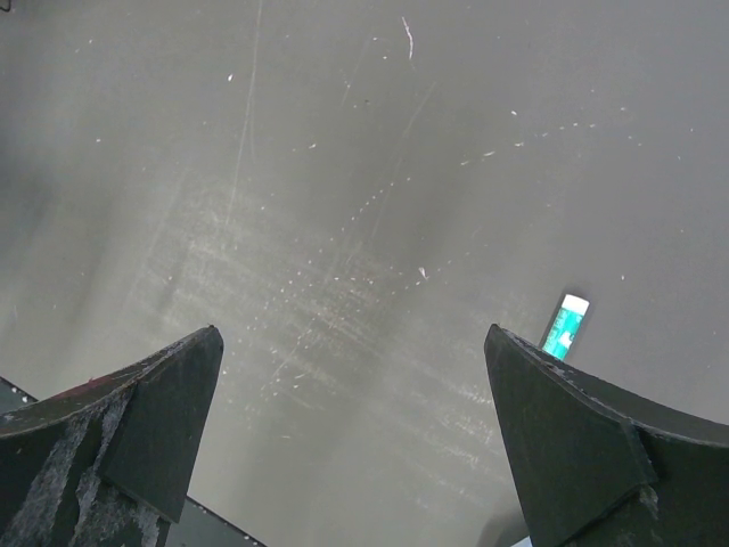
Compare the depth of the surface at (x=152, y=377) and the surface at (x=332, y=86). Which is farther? The surface at (x=332, y=86) sits farther back.
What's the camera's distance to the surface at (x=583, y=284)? 15.3 inches from the camera.
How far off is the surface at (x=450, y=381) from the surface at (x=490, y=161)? They're about 8.0 inches apart.
